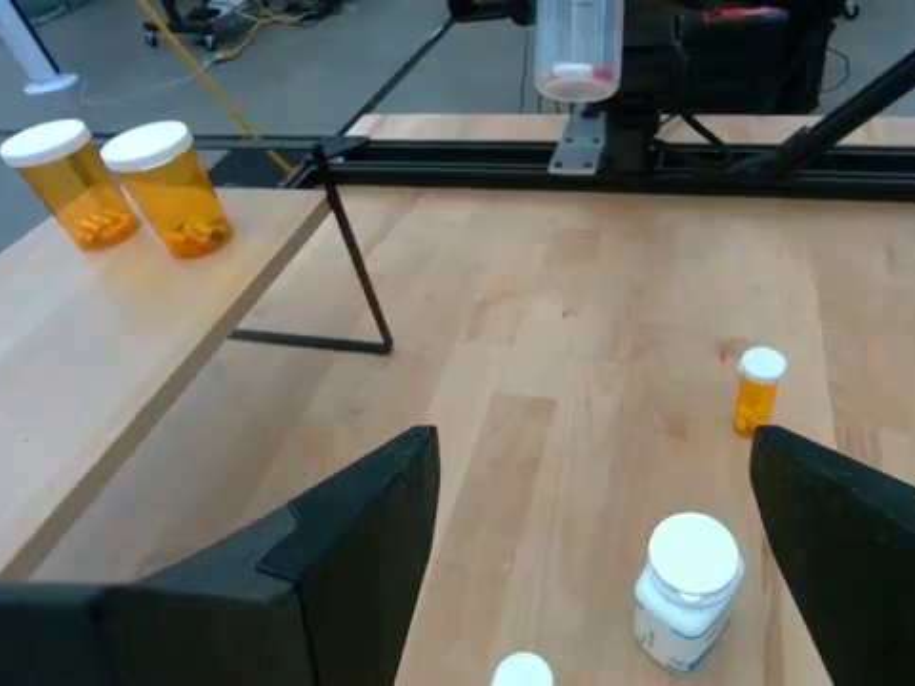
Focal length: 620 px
> How should the TCP move vertically in its camera image, up or down, to point straight at the white melatonin bottle located at [689, 591]?
down
> How far should I advance the hand so its fingertips are level with the slim orange bottle located at [759, 391] (millimeters)?
247
> Left or right of the gripper: the slim orange bottle located at [759, 391]?
right
> Is the white melatonin bottle located at [689, 591] on the left or right of the gripper as seen in the photo?
right
